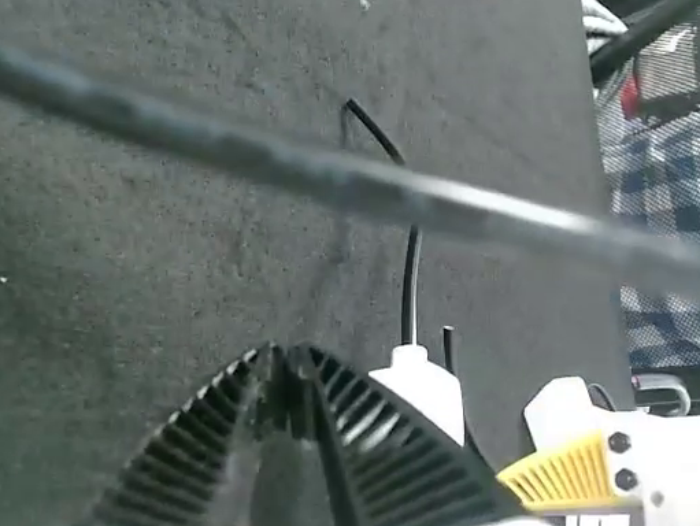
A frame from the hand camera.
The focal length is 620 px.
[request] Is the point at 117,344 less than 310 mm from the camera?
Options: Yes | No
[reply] Yes
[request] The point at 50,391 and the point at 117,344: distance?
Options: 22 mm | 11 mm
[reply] 22 mm
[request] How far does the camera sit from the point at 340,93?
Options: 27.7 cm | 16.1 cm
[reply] 27.7 cm
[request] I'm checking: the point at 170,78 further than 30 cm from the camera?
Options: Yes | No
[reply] No
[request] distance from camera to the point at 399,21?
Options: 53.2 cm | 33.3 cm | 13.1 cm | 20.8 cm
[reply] 33.3 cm
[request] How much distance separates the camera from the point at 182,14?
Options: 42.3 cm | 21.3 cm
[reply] 21.3 cm
